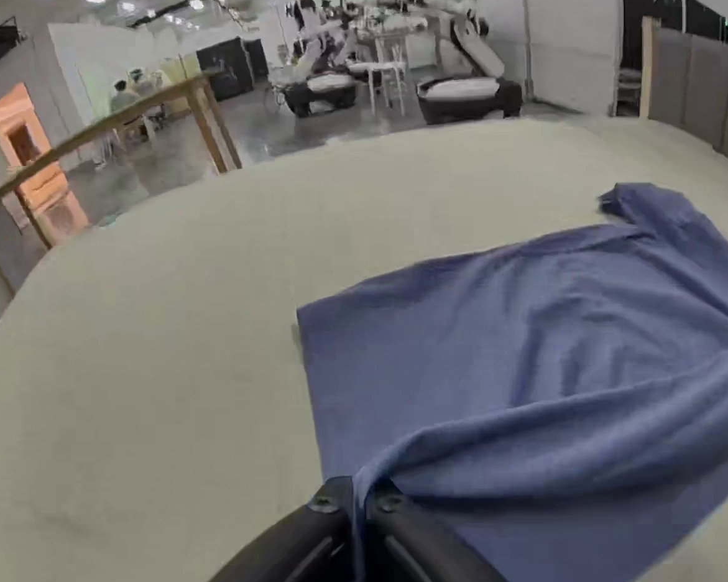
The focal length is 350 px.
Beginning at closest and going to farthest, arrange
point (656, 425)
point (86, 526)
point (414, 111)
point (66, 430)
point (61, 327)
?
point (656, 425) < point (86, 526) < point (66, 430) < point (61, 327) < point (414, 111)

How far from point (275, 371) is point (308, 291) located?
0.12 m

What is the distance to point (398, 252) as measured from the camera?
1.443 feet

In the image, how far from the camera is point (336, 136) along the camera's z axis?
2.59 m

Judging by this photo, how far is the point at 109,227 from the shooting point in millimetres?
782

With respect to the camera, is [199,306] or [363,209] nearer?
[199,306]

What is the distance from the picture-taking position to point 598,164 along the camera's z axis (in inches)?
23.53

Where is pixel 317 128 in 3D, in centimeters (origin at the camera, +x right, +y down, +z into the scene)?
(-39.3, -143.7, 290.3)

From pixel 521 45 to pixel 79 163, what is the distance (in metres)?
6.99

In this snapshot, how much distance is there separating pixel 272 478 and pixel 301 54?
3.85 m

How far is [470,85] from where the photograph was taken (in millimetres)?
2040

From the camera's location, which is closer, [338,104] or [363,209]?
[363,209]

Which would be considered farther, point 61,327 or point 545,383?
point 61,327

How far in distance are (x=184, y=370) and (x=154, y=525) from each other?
0.17m

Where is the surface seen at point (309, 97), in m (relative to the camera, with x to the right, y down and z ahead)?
(-0.516, -1.897, 3.124)

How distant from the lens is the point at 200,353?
14.05 inches

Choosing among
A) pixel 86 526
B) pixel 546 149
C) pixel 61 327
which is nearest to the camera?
pixel 86 526

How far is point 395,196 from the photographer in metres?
0.57

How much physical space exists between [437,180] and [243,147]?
9.656ft

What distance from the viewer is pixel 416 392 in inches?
10.86

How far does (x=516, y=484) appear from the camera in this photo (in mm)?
166

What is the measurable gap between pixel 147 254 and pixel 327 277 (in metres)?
0.41

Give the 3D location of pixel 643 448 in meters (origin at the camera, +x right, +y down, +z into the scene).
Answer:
(0.172, 0.090, 0.156)
